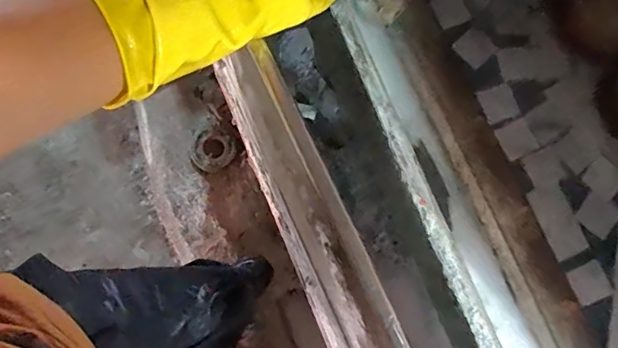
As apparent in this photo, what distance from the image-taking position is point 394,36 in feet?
2.35

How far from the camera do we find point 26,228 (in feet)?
4.04

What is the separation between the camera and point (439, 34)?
2.324 ft

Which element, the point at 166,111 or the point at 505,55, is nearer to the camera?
the point at 505,55

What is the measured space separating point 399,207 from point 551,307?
68.6 cm

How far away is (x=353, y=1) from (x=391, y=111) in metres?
0.23

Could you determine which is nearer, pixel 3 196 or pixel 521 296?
pixel 521 296

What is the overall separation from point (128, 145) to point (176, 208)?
278mm

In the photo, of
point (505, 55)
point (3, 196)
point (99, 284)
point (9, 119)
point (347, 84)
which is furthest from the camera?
point (3, 196)

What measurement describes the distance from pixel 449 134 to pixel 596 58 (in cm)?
21.4

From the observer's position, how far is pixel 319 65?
1.05 m

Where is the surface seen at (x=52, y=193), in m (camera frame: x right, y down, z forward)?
(-0.690, 0.053, 1.265)

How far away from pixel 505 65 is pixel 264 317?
80.2cm

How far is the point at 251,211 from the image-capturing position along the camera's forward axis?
128.9 centimetres

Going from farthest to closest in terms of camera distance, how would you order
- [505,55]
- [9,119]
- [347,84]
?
[347,84], [505,55], [9,119]

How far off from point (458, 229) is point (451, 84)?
8.26 inches

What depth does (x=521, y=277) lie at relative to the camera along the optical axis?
66.1 centimetres

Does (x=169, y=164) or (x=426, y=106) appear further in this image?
(x=169, y=164)

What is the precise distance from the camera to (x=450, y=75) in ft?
2.33

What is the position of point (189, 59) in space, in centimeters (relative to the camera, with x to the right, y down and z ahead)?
(-9.1, -8.7, 36.4)

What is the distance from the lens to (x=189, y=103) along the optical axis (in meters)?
1.27

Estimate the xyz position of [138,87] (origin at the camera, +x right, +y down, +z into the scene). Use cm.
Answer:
(-12.1, -6.1, 33.9)

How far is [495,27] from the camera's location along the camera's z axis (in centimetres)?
70.4
